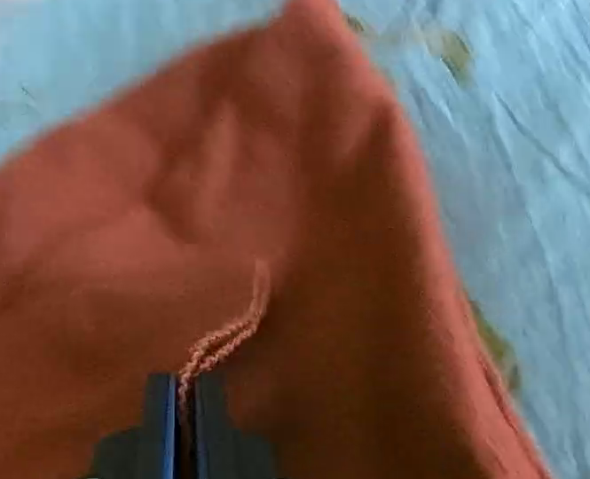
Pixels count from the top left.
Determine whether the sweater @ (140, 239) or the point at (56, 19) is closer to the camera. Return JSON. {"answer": "sweater @ (140, 239)"}
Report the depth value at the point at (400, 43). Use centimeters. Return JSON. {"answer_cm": 17.5}
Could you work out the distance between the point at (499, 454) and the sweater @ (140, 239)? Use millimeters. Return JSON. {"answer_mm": 135}
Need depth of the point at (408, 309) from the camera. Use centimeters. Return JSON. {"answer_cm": 12.7}
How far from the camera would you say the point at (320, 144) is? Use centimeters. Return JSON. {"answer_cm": 16.8}
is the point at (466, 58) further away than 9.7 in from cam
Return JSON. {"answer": false}
